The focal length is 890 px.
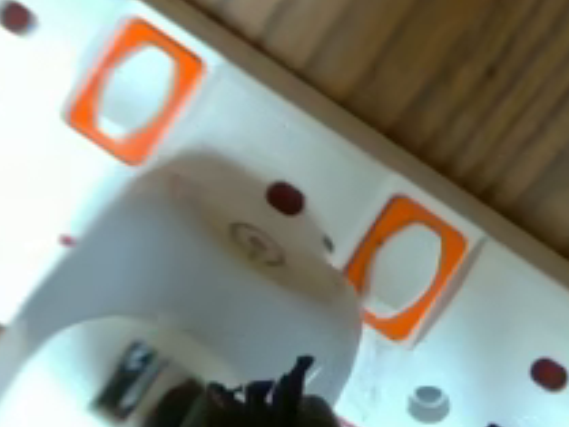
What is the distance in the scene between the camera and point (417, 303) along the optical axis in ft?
0.501

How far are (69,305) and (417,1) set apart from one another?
8.2cm

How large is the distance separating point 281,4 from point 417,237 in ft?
0.163

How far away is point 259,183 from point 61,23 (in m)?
0.042

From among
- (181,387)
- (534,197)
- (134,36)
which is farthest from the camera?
(534,197)

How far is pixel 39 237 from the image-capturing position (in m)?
0.156

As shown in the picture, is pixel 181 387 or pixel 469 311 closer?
pixel 181 387

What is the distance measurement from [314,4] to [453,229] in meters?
0.048

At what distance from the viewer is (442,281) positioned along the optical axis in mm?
152

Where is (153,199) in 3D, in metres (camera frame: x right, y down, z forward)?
(-0.019, -0.002, 0.128)

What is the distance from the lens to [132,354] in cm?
12.3

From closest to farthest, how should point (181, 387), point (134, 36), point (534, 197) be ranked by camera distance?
point (181, 387) → point (134, 36) → point (534, 197)

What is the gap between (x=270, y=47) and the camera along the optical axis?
0.540 feet

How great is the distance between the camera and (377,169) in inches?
5.90

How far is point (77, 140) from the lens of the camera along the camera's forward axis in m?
0.148

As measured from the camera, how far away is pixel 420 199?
5.96 inches

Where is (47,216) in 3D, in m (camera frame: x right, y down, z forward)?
(-0.041, 0.000, 0.154)

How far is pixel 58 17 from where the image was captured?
0.144 metres

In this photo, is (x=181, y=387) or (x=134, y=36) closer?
(x=181, y=387)

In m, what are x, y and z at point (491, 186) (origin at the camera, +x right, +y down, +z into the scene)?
(0.039, -0.005, 0.169)

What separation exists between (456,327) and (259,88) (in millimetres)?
53
